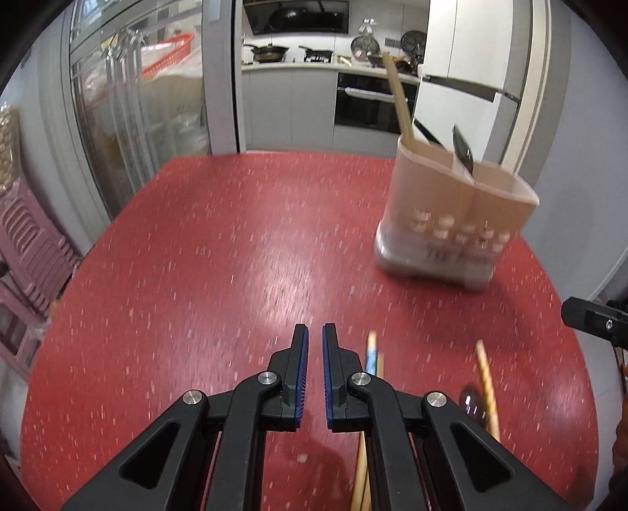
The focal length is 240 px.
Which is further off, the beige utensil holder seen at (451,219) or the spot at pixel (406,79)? I'd go with the spot at pixel (406,79).
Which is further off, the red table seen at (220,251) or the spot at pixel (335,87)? I'd go with the spot at pixel (335,87).
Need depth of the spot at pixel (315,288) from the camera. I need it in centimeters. That's 27.1 cm.
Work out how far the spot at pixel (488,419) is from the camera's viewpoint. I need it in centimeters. That's 16.1 cm.
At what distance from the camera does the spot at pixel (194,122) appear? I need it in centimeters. Somewhere near 60.1 cm.
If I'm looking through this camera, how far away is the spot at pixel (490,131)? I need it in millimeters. It's about 427 mm away.
